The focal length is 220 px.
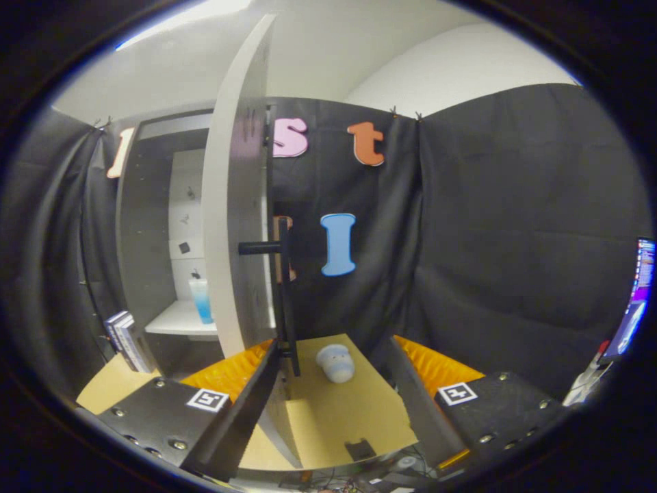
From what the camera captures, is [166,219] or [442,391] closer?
[442,391]

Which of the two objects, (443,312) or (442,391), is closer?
(442,391)

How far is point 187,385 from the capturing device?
6.5cm

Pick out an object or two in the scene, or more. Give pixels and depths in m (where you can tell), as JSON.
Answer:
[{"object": "tabletop", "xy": [334, 418], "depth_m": 0.458}, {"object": "open cabinet door", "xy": [235, 226]}]

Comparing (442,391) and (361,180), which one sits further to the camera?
(361,180)

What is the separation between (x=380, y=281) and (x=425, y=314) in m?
0.339

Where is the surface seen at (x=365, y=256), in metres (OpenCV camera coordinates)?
(0.186, 0.056, 1.106)

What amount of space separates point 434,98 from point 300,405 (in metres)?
1.890

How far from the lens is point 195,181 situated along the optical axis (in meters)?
0.660

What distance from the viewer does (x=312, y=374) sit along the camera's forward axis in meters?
0.688

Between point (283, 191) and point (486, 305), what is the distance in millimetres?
1053

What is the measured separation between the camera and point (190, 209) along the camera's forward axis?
662 mm

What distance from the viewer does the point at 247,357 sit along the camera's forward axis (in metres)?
0.114

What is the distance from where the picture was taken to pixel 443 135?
37.24 inches

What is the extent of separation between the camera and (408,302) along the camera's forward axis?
1.215 meters

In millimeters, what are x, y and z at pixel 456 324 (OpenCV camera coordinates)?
(611, 424, 888)

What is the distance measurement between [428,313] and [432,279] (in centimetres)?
21.7

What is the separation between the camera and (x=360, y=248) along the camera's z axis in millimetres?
1094
